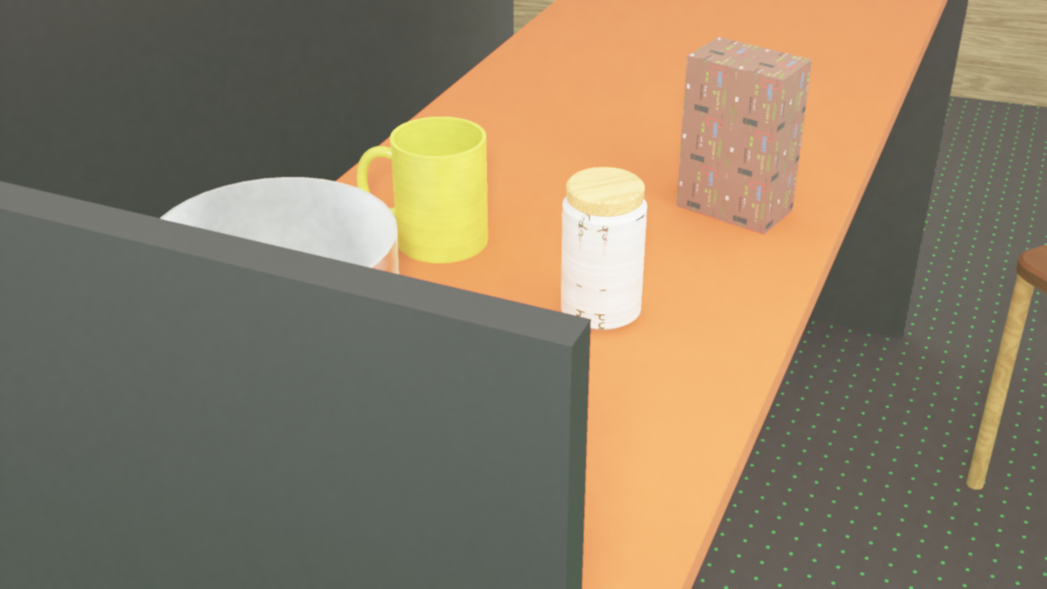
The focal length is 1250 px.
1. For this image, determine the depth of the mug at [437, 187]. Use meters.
Approx. 1.148 metres.
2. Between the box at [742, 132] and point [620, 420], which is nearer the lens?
Point [620, 420].
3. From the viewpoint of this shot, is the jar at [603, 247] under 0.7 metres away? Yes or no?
No.
